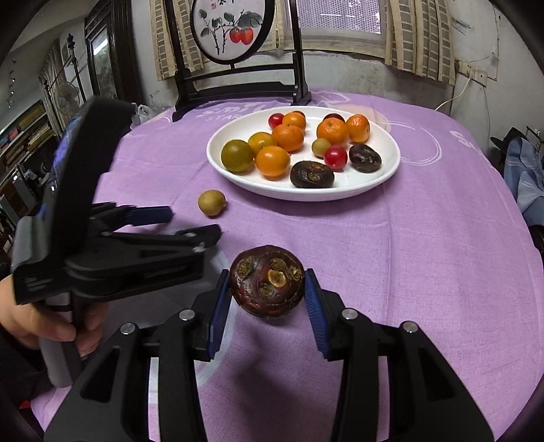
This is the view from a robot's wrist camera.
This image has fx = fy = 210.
Question: Reading the image from its top edge downward, does the dark brown fruit seen at (x=267, y=280) come after the small yellow-green fruit seen at (x=212, y=203)?
Answer: yes

Question: With a dark bar growing down from the image's top, would the small yellow-green fruit seen at (x=212, y=203) stay uncovered longer than the dark brown fruit seen at (x=267, y=280)?
Answer: no

